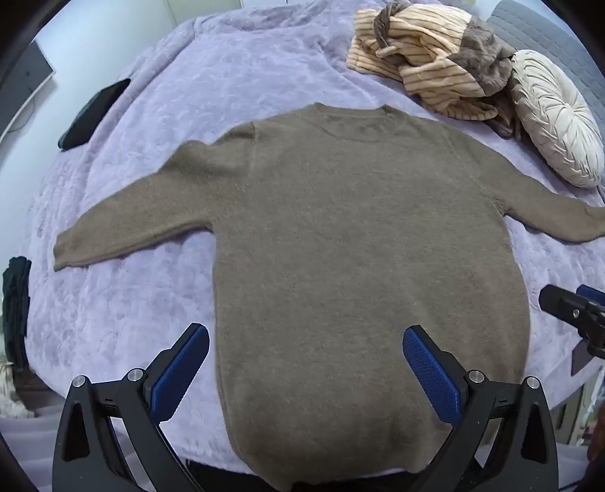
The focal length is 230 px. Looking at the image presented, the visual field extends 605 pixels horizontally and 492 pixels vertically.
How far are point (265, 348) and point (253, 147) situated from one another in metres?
0.289

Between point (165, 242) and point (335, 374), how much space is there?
0.905 ft

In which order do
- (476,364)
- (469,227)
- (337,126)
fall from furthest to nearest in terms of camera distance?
(337,126) → (469,227) → (476,364)

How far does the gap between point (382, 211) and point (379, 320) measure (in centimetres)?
13.6

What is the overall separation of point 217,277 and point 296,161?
19.4 cm

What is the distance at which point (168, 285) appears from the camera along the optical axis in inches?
11.25

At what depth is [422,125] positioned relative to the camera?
1.102 feet

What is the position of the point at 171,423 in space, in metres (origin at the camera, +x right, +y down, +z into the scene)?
(-0.175, 0.219, 0.216)

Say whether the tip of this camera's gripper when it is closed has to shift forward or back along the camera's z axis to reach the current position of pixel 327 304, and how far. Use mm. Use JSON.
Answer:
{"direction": "forward", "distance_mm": 106}

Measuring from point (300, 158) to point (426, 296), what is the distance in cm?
24.9

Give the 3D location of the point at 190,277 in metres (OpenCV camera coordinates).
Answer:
(-0.148, 0.024, 0.281)

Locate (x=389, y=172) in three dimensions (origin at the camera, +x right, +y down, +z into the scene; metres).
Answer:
(0.125, -0.125, 0.305)

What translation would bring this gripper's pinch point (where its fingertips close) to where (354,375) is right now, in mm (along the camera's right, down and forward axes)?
(50, 77, 71)

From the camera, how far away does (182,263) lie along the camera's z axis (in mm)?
287

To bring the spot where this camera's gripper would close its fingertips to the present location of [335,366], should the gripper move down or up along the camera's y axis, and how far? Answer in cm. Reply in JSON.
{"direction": "down", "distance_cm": 6.9}

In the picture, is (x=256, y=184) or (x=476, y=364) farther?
(x=256, y=184)

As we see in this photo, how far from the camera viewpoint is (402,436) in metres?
0.178

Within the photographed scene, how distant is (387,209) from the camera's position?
0.917 ft

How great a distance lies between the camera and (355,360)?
0.684 feet

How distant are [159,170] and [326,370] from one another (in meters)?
0.385

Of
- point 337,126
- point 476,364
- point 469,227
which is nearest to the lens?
point 476,364

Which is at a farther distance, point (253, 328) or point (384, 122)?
point (384, 122)

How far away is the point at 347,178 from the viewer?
0.300m

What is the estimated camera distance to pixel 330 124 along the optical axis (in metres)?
0.340

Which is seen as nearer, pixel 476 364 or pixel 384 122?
pixel 476 364

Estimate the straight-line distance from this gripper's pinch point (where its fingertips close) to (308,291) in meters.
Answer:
0.114

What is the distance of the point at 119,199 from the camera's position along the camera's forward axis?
0.999ft
